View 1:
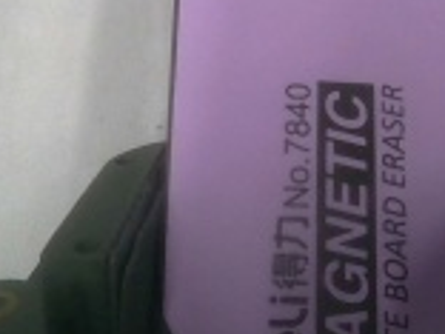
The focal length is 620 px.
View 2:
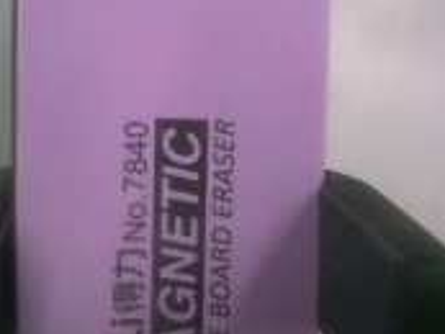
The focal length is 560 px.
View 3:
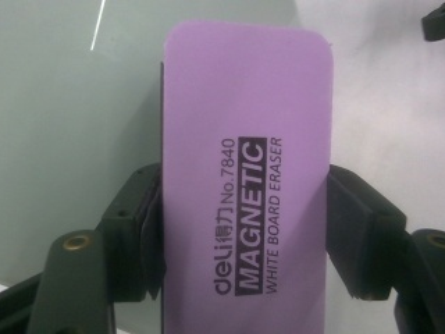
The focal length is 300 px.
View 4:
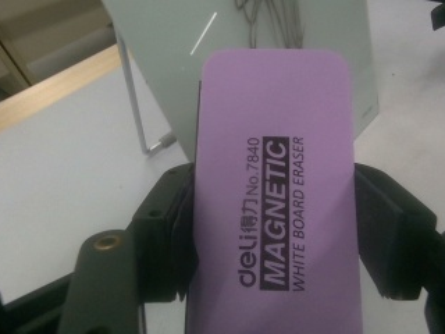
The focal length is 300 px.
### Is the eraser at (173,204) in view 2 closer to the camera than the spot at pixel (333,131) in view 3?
Yes.

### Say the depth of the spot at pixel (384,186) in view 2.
9.1 inches.

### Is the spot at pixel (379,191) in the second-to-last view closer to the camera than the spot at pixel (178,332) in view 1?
No.

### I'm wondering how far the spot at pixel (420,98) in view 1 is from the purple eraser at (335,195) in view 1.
0.7 inches.

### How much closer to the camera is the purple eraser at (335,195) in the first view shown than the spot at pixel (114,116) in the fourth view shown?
10.9 inches.

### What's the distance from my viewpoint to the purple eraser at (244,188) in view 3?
3.1 inches.

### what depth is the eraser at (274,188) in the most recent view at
3.1 inches.

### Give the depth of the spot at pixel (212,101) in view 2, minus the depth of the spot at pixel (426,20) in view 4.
-13.7 inches.

